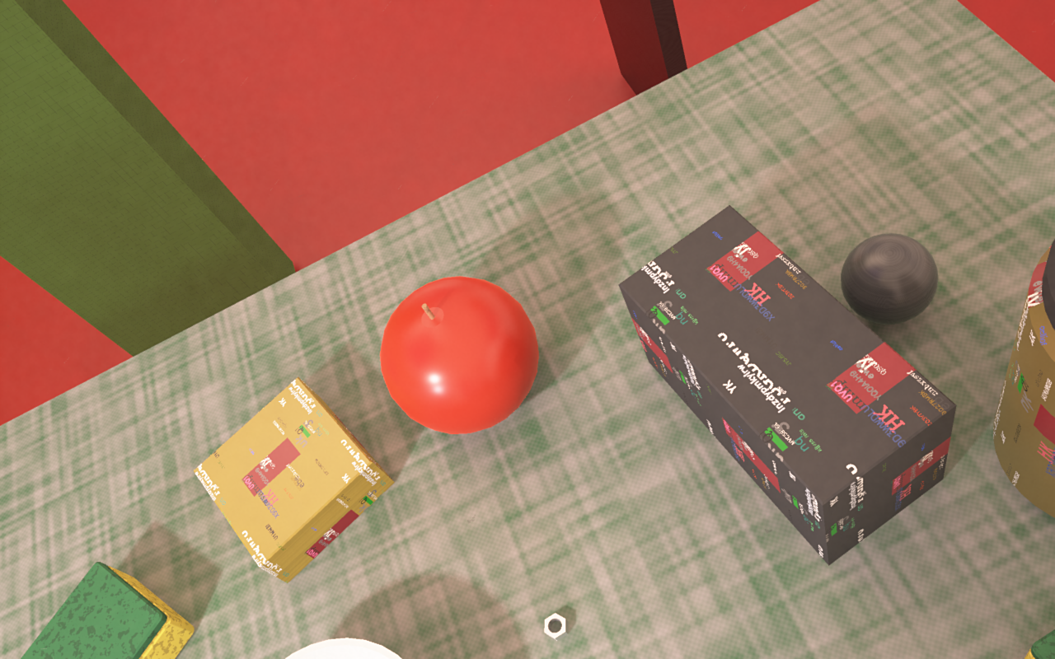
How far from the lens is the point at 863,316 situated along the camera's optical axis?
0.436 m

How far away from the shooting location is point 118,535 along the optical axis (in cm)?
52.0

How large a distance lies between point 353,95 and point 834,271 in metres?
1.544

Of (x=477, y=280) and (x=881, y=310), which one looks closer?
(x=881, y=310)

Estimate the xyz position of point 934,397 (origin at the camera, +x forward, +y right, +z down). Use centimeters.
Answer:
(34.6, 15.2, 2.5)

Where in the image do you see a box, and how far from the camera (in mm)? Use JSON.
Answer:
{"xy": [790, 382], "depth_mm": 367}

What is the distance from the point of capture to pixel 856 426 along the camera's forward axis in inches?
13.76

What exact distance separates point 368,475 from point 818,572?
8.58 inches

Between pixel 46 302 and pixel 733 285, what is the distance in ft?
5.744

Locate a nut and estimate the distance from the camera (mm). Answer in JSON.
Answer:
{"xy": [550, 622], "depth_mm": 419}

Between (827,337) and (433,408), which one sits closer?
(827,337)

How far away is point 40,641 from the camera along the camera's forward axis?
0.463 meters

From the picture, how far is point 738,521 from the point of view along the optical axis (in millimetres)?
420

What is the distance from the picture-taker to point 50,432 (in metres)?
0.577

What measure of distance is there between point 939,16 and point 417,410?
1.234 ft

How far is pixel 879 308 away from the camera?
42.3 centimetres

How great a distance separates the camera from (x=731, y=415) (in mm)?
380

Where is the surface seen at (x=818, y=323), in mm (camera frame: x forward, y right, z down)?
(376, 118, -3)
